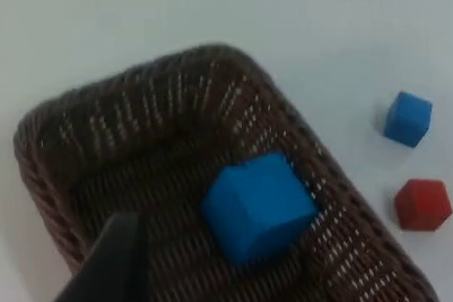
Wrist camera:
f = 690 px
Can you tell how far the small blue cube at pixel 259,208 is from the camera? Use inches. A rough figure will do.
18
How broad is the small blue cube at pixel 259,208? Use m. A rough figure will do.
0.07
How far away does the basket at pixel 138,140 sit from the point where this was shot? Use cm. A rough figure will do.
53
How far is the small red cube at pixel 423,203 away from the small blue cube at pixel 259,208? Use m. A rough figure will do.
0.15
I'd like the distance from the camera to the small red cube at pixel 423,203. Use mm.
520
